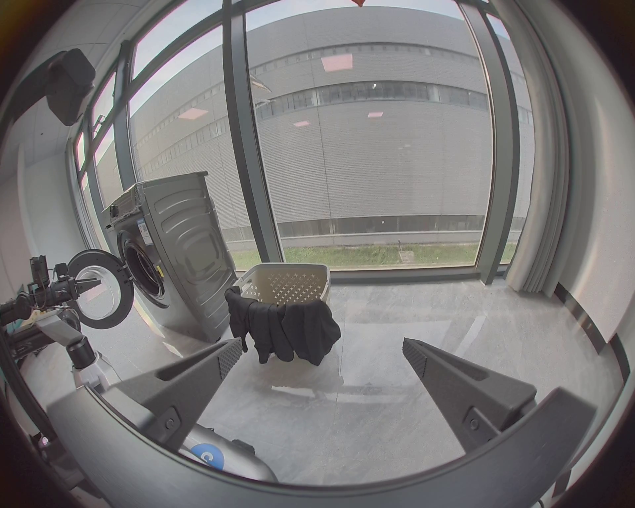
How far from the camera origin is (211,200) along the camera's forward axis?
81.3 centimetres

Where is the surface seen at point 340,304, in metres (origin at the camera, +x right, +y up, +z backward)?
(0.130, -0.304, -0.994)

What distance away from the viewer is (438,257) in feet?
3.412

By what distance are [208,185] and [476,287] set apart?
1.978m

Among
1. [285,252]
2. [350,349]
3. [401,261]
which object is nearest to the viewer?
[350,349]

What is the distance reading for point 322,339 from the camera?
52.1 centimetres

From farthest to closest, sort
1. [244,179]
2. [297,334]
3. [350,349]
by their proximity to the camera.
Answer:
[244,179] > [350,349] > [297,334]

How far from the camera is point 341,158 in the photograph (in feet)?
2.860

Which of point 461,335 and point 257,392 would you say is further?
point 461,335

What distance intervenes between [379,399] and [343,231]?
0.898 metres

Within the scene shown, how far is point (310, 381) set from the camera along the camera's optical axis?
1.973 feet

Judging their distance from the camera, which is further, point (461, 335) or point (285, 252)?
point (285, 252)

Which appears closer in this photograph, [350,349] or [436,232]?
[350,349]

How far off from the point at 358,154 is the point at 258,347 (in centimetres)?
103.2

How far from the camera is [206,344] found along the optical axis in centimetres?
78.5

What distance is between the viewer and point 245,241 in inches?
48.15

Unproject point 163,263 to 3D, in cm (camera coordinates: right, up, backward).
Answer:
(-62.0, -4.0, -54.6)

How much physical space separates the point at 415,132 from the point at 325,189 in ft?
1.987

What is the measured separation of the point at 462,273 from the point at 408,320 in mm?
594

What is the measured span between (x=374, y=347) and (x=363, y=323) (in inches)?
5.93

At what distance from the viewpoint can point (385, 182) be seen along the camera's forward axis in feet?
2.920

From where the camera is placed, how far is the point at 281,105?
764mm

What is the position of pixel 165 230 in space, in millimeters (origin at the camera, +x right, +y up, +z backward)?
(-621, 94, -554)
